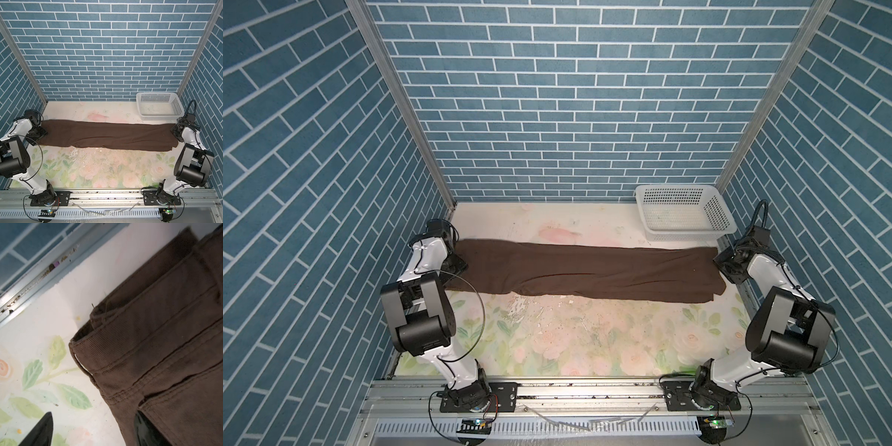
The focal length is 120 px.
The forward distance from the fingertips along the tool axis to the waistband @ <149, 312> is 7.3cm.
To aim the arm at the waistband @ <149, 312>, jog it 6.3cm right and 5.3cm up.
